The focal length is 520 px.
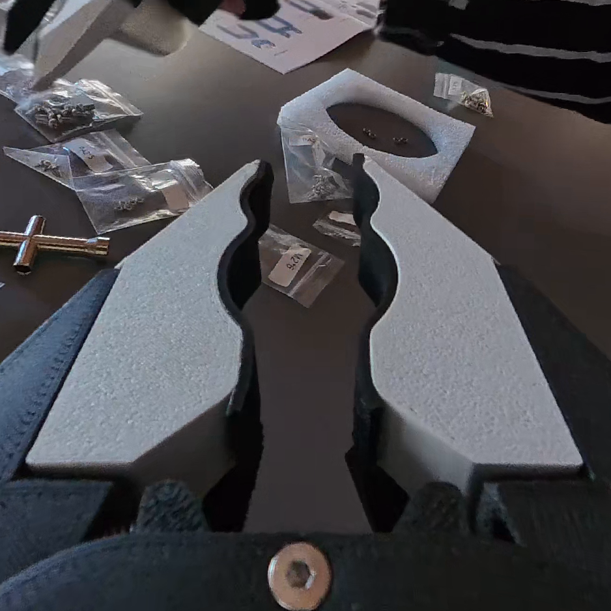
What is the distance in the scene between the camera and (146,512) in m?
0.064

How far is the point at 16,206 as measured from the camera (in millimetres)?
226

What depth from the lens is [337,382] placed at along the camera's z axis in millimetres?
214

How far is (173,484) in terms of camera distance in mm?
66

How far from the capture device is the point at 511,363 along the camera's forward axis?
3.08 inches

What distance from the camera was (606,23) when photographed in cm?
28.8

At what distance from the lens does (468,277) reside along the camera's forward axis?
0.092 meters

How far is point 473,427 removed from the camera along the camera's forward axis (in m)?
0.071

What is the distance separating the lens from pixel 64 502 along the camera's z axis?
0.216ft
